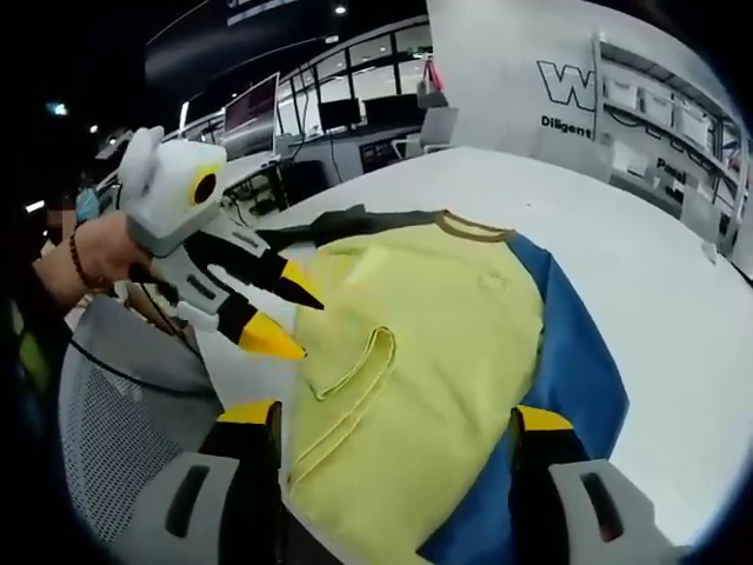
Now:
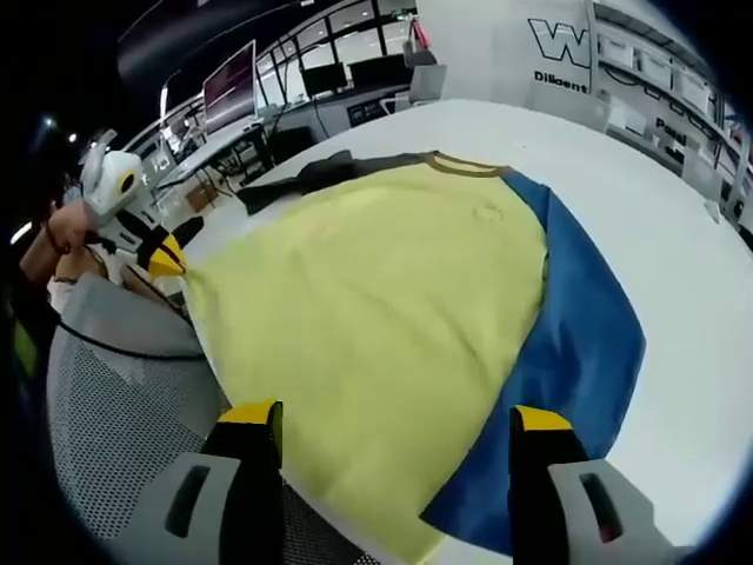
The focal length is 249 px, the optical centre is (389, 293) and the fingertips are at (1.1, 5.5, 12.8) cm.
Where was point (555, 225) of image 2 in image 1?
[554, 294]
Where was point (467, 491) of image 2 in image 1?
[460, 533]
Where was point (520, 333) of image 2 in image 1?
[512, 403]
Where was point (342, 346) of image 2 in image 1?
[350, 404]
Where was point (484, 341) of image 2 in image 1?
[479, 410]
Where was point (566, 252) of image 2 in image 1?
[561, 321]
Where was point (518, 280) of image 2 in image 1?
[514, 352]
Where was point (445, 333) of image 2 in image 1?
[446, 399]
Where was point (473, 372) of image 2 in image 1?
[468, 436]
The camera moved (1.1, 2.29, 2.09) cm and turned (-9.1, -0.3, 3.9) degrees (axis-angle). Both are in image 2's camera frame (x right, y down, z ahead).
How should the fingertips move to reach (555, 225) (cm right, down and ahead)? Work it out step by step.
Match in image 1: (554, 294)
Lens distortion: too large to triangulate
Depth by eye: about 21.2 cm
Right of the camera: about 17.4 cm
Down from the camera: about -7.2 cm
Offset = (right, down, depth) - fingertips = (17.4, -7.2, 21.2) - (1.1, 5.5, 12.8) = (16.3, -12.7, 8.4) cm
Between the fingers? no
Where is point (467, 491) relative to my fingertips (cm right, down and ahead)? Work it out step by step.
Match in image 1: (460, 533)
Lens distortion: too large to triangulate
Depth by eye: about 10.1 cm
Right of the camera: about 4.3 cm
Down from the camera: about 11.1 cm
Offset = (right, down, depth) - fingertips = (4.3, 11.1, 10.1) - (1.1, 5.5, 12.8) = (3.2, 5.6, -2.7) cm
Between the fingers? no
